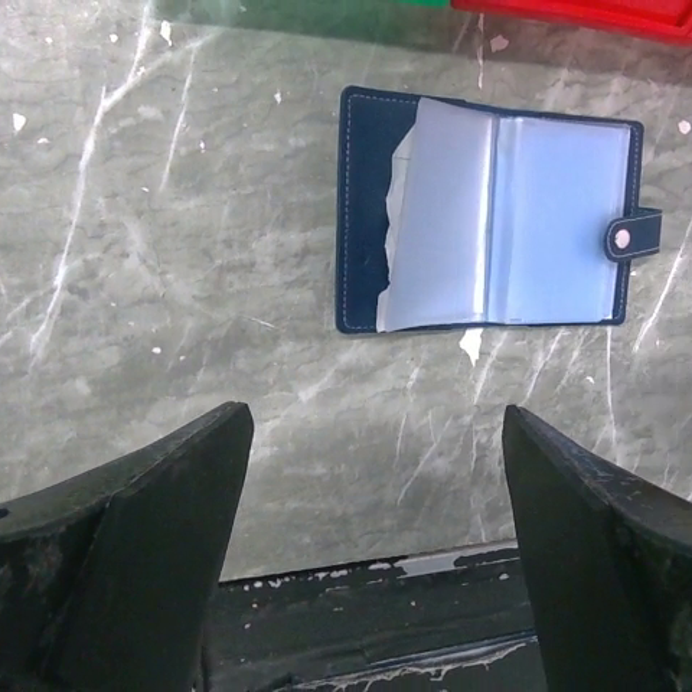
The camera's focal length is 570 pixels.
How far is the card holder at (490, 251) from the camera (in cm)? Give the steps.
Physical size: about 15.8 cm
Opposite edges: (339, 209), (659, 218)
Size in the image = sqrt((659 - 339)^2 + (218 - 209)^2) = 320 px
Distance = focal length * physical size / size in the image = 570 * 15.8 / 320 = 28.1 cm
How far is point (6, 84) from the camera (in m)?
0.213
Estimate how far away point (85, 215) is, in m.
0.229
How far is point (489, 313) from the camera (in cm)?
28.4
